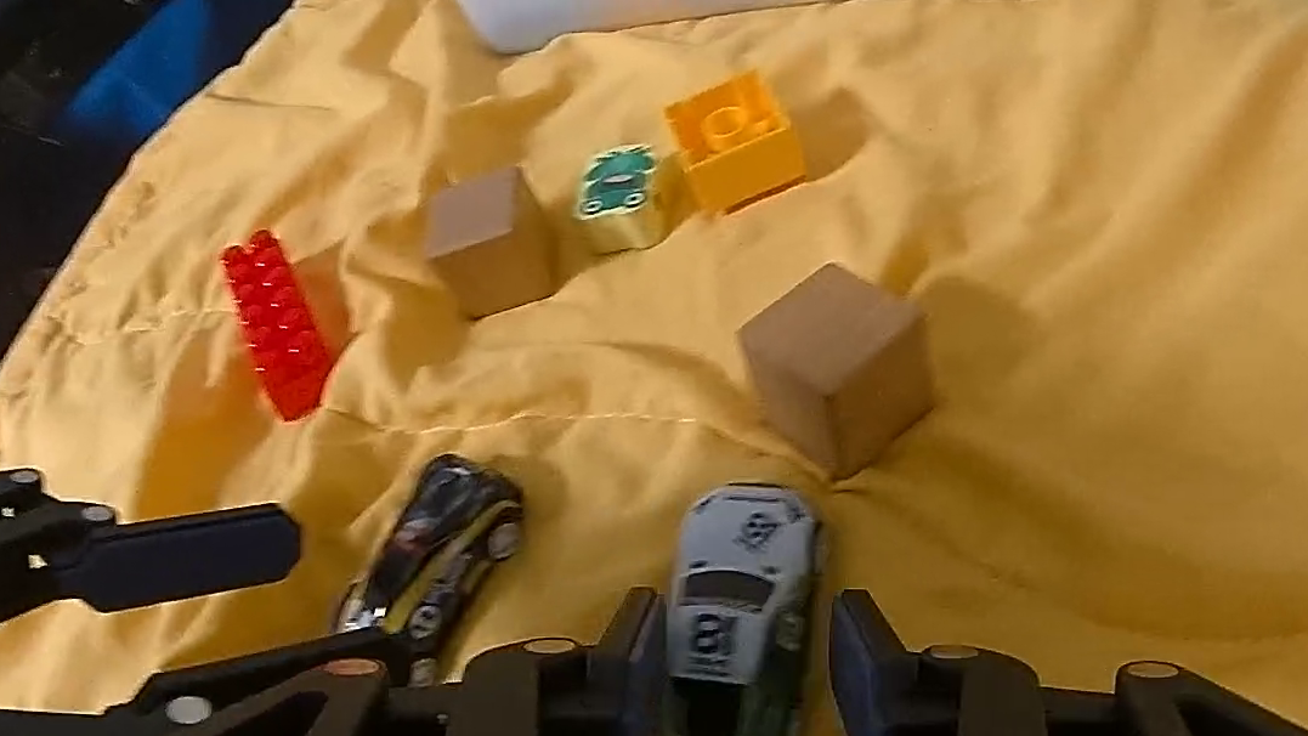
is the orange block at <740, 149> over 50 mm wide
no
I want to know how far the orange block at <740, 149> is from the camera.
about 243 mm
